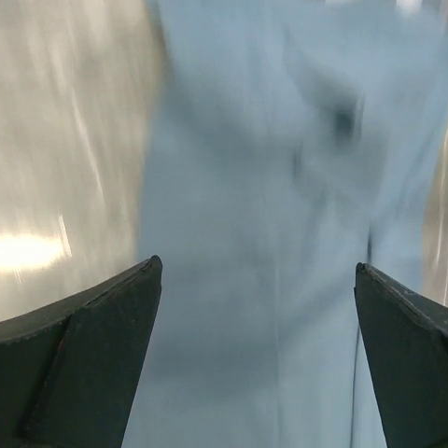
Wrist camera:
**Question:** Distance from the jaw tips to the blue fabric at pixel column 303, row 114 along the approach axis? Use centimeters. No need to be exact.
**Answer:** 19 cm

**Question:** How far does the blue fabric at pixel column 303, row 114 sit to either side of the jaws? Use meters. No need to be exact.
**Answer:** Right: 0.03 m

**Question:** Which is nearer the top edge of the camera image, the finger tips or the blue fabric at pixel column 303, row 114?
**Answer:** The blue fabric at pixel column 303, row 114

